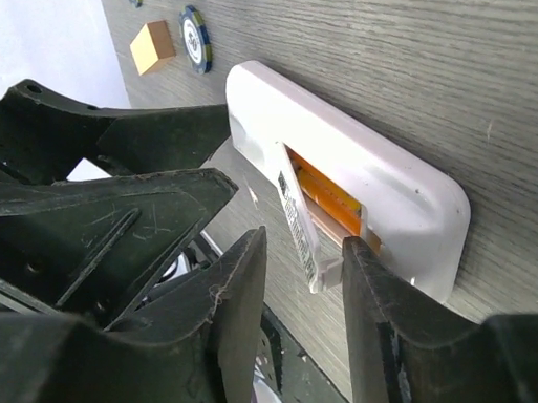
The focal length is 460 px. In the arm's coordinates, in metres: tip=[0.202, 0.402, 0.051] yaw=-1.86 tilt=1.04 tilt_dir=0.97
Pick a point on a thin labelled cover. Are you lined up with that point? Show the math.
Thin labelled cover: at (297, 221)
Going straight down, the gripper lands at: (305, 241)
Offset right in the image ≈ -0.009 m
Offset up in the image ≈ 0.000 m
Image right, in the arm's axes = (cos(yaw), sin(yaw)) = (cos(-1.86), sin(-1.86)) = (-0.285, -0.958)
Image up, in the arm's axes = (-sin(yaw), cos(yaw)) = (0.958, -0.285)
Move = offset right · image right + offset up · image up = -0.009 · (-0.285, -0.958) + 0.000 · (0.958, -0.285) = (0.003, 0.009) m
New position = tip + move = (0.202, 0.402) + (0.003, 0.009) = (0.205, 0.411) m
Length of the move = √(0.003² + 0.009²) = 0.009 m
Lined up (within 0.02 m)? 0.009 < 0.02, so yes
